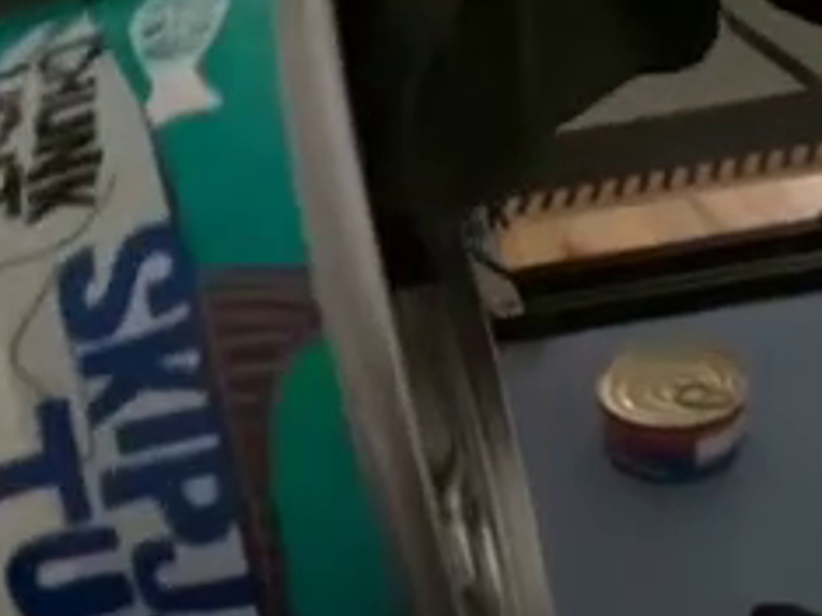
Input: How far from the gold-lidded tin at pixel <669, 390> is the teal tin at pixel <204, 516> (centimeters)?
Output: roughly 62.4cm
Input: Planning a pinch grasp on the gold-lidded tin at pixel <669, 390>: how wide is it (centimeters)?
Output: roughly 7.9cm
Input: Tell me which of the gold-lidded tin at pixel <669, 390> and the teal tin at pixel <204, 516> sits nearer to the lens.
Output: the teal tin
